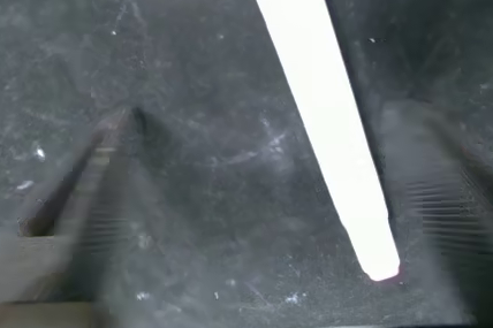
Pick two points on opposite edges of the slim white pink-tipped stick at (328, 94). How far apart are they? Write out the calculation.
Real size ≈ 1.8 cm
Opposite edges: (296, 105), (353, 87)
Apparent size = √((353 - 296)² + (105 - 87)²) = 60 px
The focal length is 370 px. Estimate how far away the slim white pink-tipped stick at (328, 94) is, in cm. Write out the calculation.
Distance from the camera = focal length · real size / apparent size = 370 · 1.8 / 60 = 11.1 cm
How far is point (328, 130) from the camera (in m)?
0.121
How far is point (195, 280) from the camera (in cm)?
15.1
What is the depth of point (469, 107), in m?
0.120
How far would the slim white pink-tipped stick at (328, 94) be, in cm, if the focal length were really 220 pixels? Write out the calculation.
Distance from the camera = focal length · real size / apparent size = 220 · 1.8 / 60 = 6.6 cm
